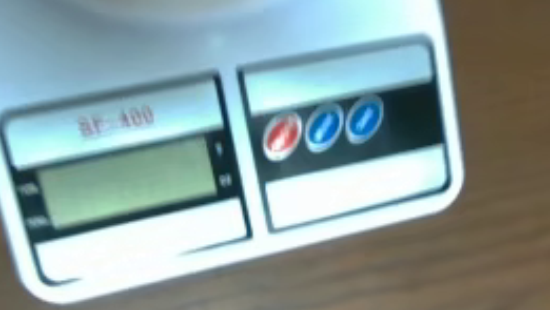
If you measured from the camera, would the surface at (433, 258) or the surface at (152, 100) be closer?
the surface at (152, 100)

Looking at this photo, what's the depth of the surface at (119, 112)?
~8.5 inches

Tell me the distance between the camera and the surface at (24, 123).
~8.4 inches

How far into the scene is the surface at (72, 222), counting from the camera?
~8.6 inches

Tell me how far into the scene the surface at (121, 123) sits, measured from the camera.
~8.6 inches

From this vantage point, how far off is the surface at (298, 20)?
~8.9 inches

